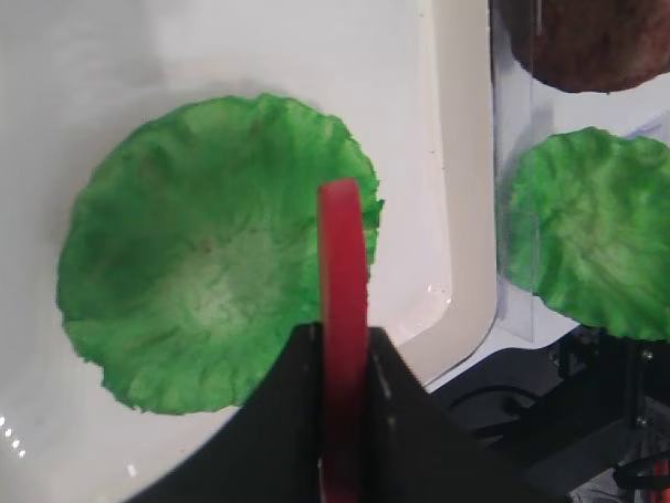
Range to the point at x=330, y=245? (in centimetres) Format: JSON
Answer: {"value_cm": 9.5}
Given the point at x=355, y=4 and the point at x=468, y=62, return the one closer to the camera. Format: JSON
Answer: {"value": "point at x=355, y=4"}
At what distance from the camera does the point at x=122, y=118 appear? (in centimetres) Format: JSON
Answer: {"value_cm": 17.7}
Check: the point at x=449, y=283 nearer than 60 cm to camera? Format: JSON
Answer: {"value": true}
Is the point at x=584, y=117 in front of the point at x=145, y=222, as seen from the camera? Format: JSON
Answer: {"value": false}
